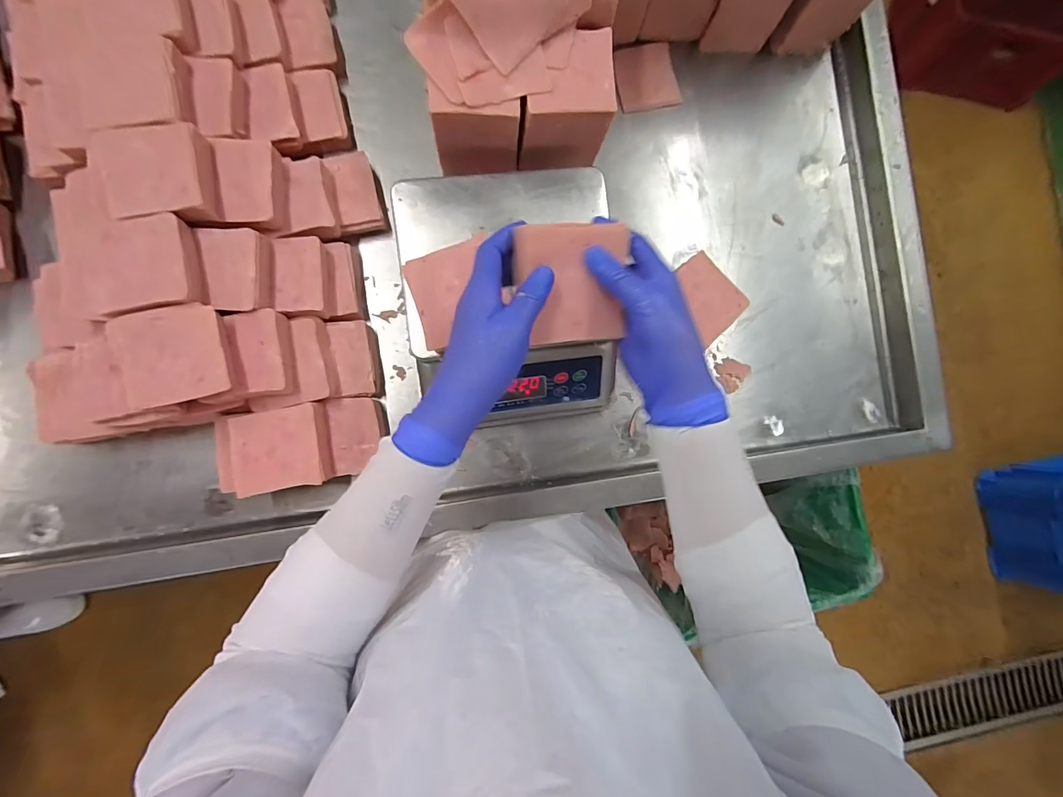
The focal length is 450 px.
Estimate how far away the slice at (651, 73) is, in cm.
62.2
